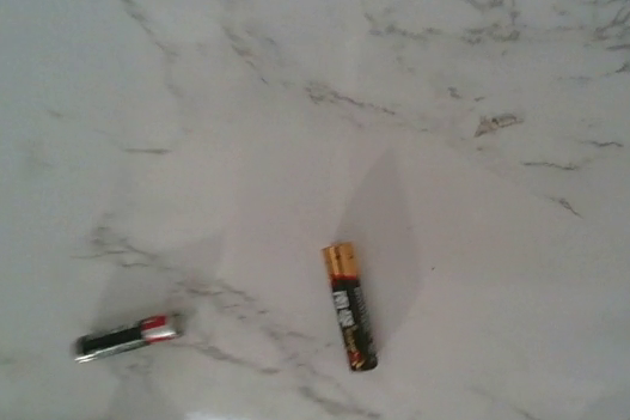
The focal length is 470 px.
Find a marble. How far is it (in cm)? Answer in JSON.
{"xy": [167, 138], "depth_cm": 16.7}
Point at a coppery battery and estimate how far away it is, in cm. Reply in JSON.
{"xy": [341, 262], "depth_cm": 15.3}
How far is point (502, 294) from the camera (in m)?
0.154
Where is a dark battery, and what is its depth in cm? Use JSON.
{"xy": [160, 328], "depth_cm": 16.6}
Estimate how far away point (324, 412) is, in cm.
16.9
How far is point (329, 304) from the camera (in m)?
0.164
